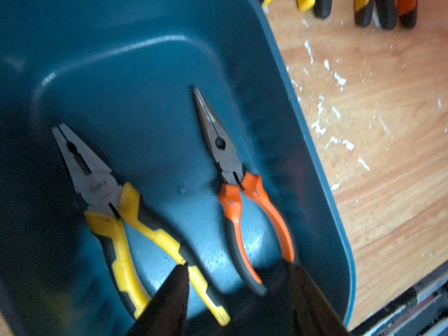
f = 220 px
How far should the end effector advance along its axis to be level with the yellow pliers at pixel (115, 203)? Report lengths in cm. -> around 5.3 centimetres
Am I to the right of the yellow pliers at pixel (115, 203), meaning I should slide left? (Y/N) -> Y
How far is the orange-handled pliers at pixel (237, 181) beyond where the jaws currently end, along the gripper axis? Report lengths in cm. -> around 8.7 centimetres
